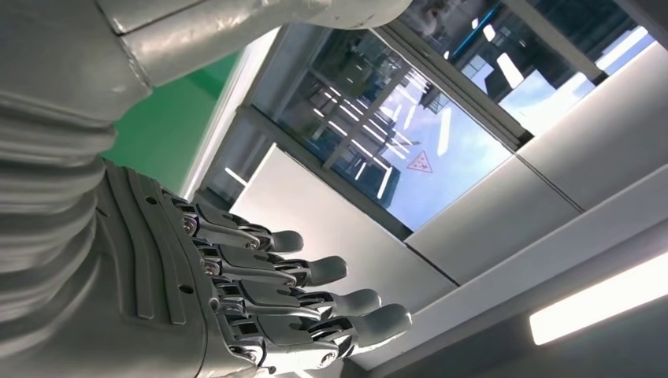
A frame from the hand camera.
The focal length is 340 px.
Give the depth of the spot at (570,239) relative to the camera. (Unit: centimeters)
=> 172.0 centimeters from the camera.
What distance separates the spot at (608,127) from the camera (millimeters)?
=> The camera is 1673 millimeters from the spot at (608,127).
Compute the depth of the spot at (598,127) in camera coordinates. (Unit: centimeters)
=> I'd estimate 168.2 centimeters.
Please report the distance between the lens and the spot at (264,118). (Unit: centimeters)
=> Around 215.9 centimeters.
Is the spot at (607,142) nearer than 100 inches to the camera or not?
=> yes
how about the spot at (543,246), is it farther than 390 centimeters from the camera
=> no
